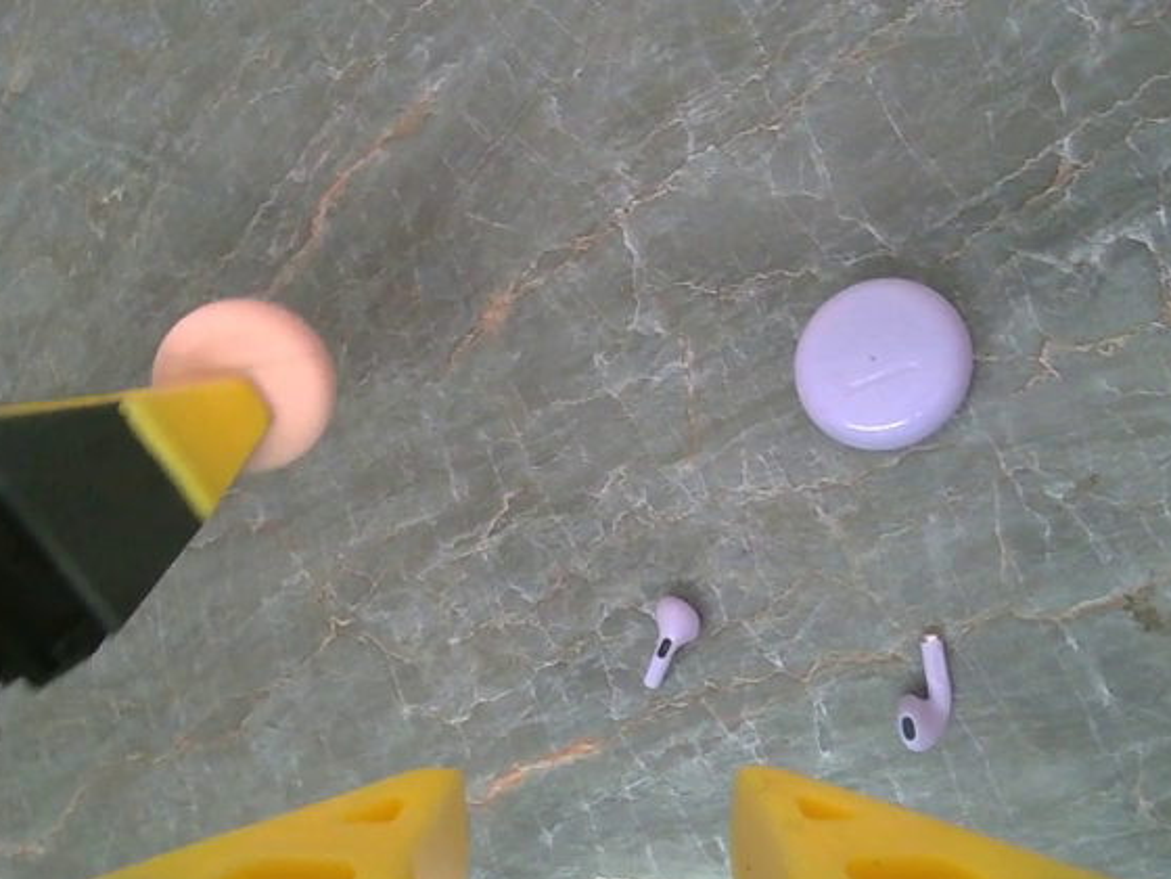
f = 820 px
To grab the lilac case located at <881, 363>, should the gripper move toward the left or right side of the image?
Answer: right
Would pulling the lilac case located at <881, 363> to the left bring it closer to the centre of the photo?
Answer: yes
